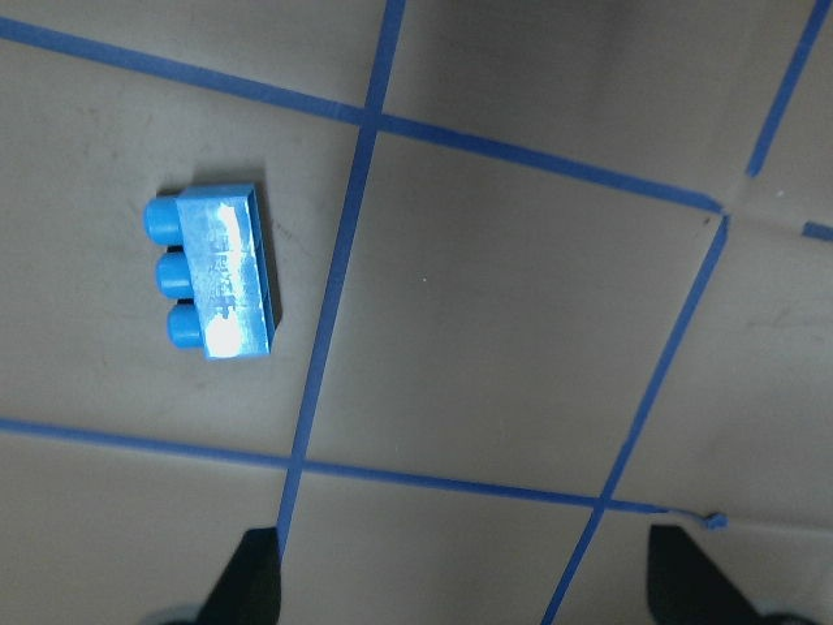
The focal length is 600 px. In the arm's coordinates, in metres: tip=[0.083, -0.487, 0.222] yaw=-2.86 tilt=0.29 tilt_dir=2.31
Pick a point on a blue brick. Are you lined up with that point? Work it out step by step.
Blue brick: at (223, 270)
Going straight down, the gripper lands at: (391, 273)
Offset right in the image ≈ -0.094 m
Offset up in the image ≈ 0.018 m
Image right, in the arm's axes = (cos(yaw), sin(yaw)) = (cos(-2.86), sin(-2.86)) = (-0.961, -0.278)
Image up, in the arm's axes = (-sin(yaw), cos(yaw)) = (0.278, -0.961)
Move = offset right · image right + offset up · image up = -0.094 · (-0.961, -0.278) + 0.018 · (0.278, -0.961) = (0.095, 0.009) m
New position = tip + move = (0.083, -0.487) + (0.095, 0.009) = (0.178, -0.478) m
Distance to move = √(0.095² + 0.009²) = 0.095 m
Lined up (within 0.02 m)? 0.095 ≥ 0.02, so no
